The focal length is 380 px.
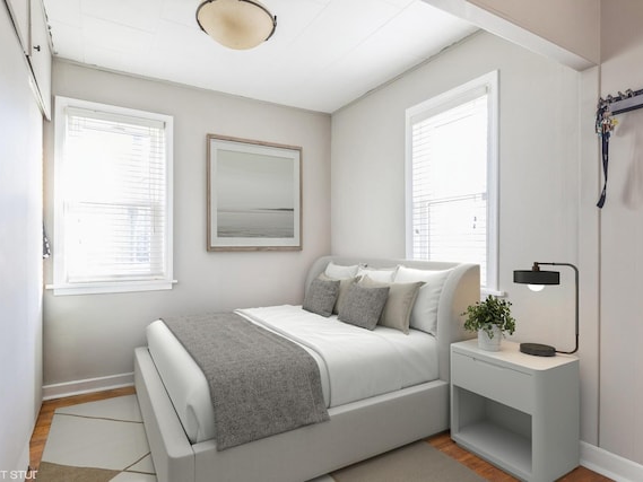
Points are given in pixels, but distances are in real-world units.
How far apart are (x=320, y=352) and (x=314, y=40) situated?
223 cm

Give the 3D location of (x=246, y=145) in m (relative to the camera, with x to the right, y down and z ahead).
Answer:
(-0.77, -1.00, 4.01)

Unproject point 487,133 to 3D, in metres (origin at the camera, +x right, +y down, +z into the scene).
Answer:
(1.18, -0.76, 2.69)

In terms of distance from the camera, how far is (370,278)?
3135 millimetres

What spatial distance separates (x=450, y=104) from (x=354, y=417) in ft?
7.73

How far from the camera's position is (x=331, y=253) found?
4522 mm

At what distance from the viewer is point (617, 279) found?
1.98m

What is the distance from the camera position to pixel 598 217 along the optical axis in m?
2.06

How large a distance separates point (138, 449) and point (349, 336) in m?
1.45

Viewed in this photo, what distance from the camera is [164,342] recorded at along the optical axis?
2.53 meters

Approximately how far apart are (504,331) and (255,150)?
291 cm

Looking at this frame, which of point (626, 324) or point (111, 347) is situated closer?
point (626, 324)

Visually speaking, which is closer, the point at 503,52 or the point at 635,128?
the point at 635,128

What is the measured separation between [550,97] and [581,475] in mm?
2151

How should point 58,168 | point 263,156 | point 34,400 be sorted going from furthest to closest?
point 263,156, point 58,168, point 34,400

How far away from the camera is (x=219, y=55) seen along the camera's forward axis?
310 cm

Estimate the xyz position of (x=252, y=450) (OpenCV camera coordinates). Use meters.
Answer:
(-0.32, 0.99, 1.81)

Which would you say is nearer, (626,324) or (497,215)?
(626,324)

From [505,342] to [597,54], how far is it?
69.0 inches

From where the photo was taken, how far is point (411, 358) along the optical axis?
7.89 feet

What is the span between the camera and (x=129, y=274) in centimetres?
349

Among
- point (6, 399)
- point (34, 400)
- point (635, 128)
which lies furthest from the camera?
point (34, 400)

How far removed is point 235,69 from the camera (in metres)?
3.34
